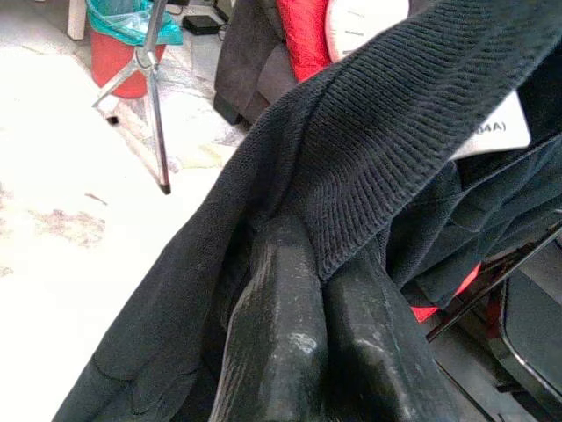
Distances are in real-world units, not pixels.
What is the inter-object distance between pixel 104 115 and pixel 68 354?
0.725 meters

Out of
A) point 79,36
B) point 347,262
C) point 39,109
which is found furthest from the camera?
point 79,36

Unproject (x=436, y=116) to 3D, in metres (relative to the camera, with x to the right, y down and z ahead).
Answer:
(0.029, -0.018, 0.067)

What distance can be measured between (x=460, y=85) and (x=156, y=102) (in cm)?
98.8

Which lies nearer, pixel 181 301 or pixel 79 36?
pixel 181 301

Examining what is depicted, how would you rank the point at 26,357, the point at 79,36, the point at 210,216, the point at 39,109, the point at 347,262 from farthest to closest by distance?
the point at 79,36 → the point at 39,109 → the point at 26,357 → the point at 210,216 → the point at 347,262

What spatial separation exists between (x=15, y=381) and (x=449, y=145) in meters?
0.832

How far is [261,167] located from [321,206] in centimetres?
3.0

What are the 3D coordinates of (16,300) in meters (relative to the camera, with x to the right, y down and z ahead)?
(-0.540, 0.180, 0.709)

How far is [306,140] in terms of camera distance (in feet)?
0.318

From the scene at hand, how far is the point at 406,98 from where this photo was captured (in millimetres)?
74

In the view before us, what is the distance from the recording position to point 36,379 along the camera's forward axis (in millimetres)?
652

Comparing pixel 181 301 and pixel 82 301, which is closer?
pixel 181 301

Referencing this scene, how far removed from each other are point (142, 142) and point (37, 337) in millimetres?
633

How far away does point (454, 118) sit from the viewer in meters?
0.064

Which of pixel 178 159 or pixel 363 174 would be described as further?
pixel 178 159

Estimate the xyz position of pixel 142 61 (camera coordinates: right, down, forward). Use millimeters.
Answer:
(-360, -374, 892)

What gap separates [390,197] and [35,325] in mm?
848

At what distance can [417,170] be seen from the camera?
6.5cm

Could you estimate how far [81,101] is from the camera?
1096 mm

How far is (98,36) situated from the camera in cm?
104.5

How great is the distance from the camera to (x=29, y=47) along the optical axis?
112.1 centimetres

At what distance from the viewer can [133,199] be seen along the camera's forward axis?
979 millimetres
